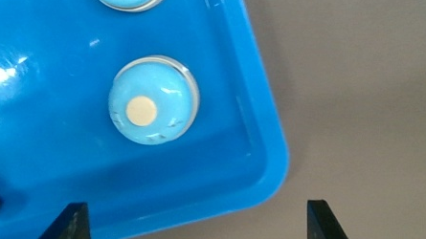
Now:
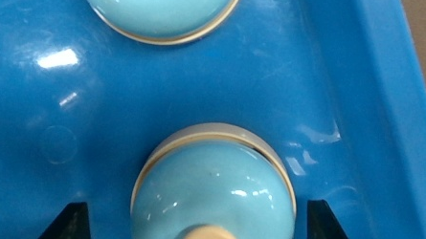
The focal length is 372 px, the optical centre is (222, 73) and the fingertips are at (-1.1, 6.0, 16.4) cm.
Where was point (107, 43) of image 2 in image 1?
[102, 10]
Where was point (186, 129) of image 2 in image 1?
[142, 57]
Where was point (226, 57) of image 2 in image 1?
[163, 19]
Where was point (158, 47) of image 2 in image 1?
[128, 13]
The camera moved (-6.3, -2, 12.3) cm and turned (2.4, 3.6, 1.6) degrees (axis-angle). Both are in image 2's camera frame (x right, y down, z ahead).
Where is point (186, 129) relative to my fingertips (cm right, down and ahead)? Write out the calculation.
In image 1: (142, 57)
Lens distortion: small
Corrected for the turn = (142, 57) rotated by (-2.4, -3.6, -1.6) degrees = (117, 75)
Parallax in x = 117 - 186 = -69 px
Pixels from centre = 117 - 222 = -105 px
Depth = (focal length * move right - pixels from centre * move ahead) / parallax = (372 * (-6.3) - (-105) * 12.3) / (-69) = (-2343.6 - (-1291.5)) / (-69) = -1052.1 / (-69) = 15.2 cm
Right of the camera = (x - centre x) * depth / focal length = (186 - 222) * 15.2 / 372 = -1.5 cm
Down from the camera = (y - centre y) * depth / focal length = (129 - 73) * 15.2 / 372 = 2.3 cm
Offset = (right, down, depth) - fingertips = (-1.5, 2.3, 15.2) - (-1.1, 6.0, 16.4) = (-0.4, -3.7, -1.2) cm
Would the fingertips close on that exact spot? no
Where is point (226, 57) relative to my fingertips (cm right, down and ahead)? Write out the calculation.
In image 1: (163, 19)
Lens distortion: small
Corrected for the turn = (163, 19) rotated by (-2.4, -3.6, -1.6) degrees = (138, 36)
Parallax in x = 138 - 226 = -88 px
Pixels from centre = 138 - 222 = -84 px
Depth = (focal length * move right - pixels from centre * move ahead) / parallax = (372 * (-6.3) - (-84) * 12.3) / (-88) = (-2343.6 - (-1033.2)) / (-88) = -1310.4 / (-88) = 14.9 cm
Right of the camera = (x - centre x) * depth / focal length = (226 - 222) * 14.9 / 372 = 0.2 cm
Down from the camera = (y - centre y) * depth / focal length = (57 - 73) * 14.9 / 372 = -0.6 cm
Offset = (right, down, depth) - fingertips = (0.2, -0.6, 14.9) - (-1.1, 6.0, 16.4) = (1.3, -6.6, -1.5) cm
Would the fingertips close on that exact spot? no
